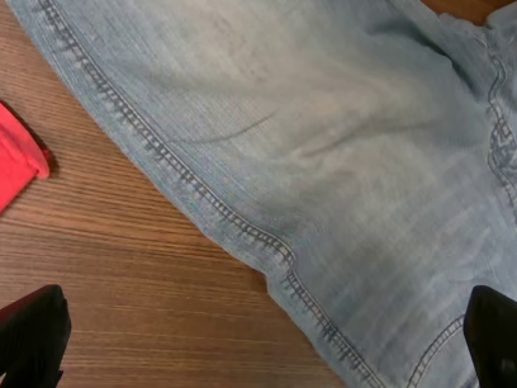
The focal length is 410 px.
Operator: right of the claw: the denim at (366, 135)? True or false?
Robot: True.
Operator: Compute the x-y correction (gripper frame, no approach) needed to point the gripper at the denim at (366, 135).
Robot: 2.8 inches right and 1.7 inches down.
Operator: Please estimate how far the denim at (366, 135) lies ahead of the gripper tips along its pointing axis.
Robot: 8.2 inches.
